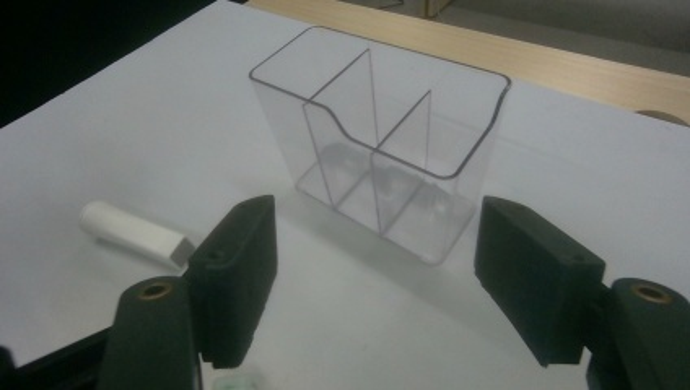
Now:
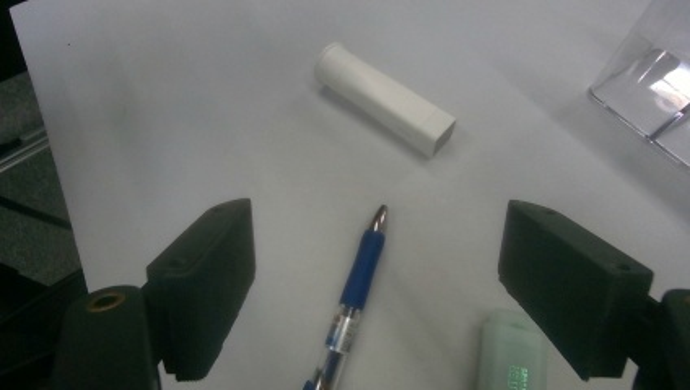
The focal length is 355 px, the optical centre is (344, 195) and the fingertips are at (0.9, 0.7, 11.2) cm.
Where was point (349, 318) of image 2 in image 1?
out of view
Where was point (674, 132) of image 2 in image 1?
[352, 199]
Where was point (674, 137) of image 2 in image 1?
[352, 202]
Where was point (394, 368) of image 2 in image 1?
out of view
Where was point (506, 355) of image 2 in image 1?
out of view
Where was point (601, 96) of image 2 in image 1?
[302, 186]
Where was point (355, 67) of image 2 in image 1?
[109, 215]
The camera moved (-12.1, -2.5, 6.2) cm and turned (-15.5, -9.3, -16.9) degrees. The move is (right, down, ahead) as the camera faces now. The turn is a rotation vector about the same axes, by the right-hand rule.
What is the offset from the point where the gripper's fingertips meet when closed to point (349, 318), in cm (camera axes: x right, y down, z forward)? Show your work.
Match in image 1: out of view, so can't triangulate
Estimated depth ≈ 16.3 cm
Right of the camera = (x − centre x) × depth ÷ focal length = (349 − 344) × 16.3 ÷ 355 = 0.2 cm
Down from the camera = (y − centre y) × depth ÷ focal length = (318 − 195) × 16.3 ÷ 355 = 5.6 cm
Offset = (right, down, depth) − fingertips = (0.2, 5.6, 16.3) − (0.9, 0.7, 11.2) = (-0.7, 4.9, 5.1) cm
Would the fingertips close on that exact spot? no
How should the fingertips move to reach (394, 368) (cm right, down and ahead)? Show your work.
Match in image 1: out of view, so can't triangulate
Estimated depth ≈ 15.8 cm
Right of the camera = (x − centre x) × depth ÷ focal length = (394 − 344) × 15.8 ÷ 355 = 2.2 cm
Down from the camera = (y − centre y) × depth ÷ focal length = (368 − 195) × 15.8 ÷ 355 = 7.7 cm
Offset = (right, down, depth) − fingertips = (2.2, 7.7, 15.8) − (0.9, 0.7, 11.2) = (1.3, 7.0, 4.6) cm
Would the fingertips close on that exact spot? no
